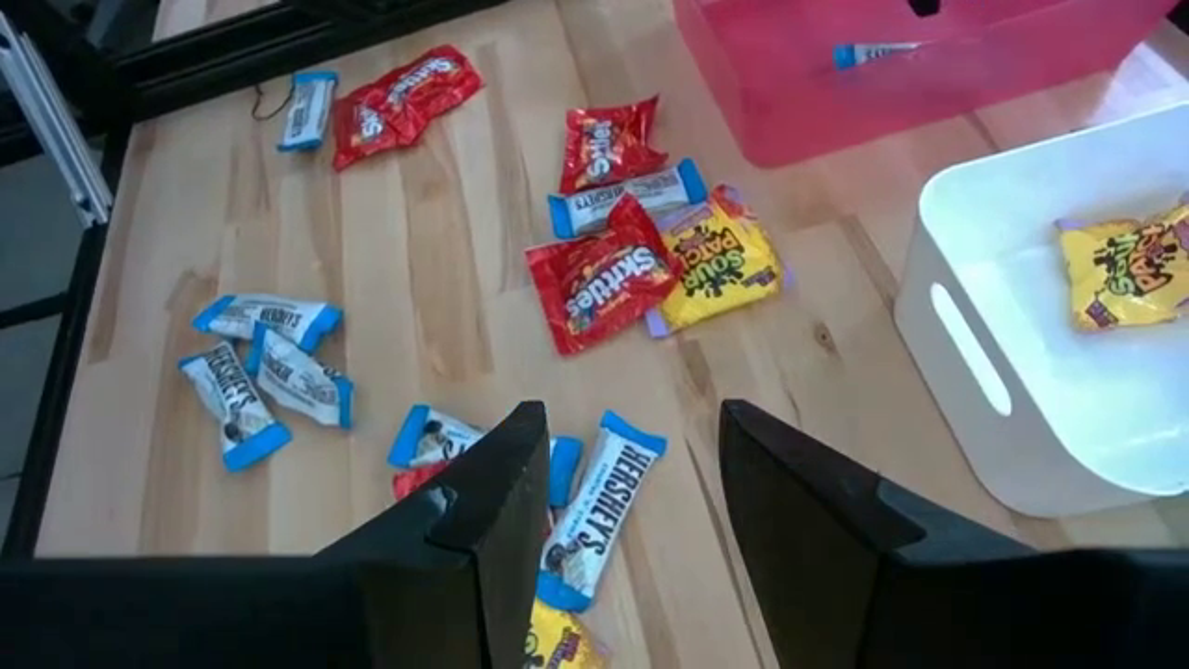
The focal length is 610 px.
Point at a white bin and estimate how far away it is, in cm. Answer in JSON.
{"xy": [1063, 400], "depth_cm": 26.8}
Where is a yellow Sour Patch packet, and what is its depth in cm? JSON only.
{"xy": [1124, 253], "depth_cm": 27.3}
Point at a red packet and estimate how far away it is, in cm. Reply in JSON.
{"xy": [604, 277], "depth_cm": 32.8}
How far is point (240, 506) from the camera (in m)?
0.321
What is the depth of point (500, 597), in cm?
6.6
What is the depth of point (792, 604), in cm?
7.9
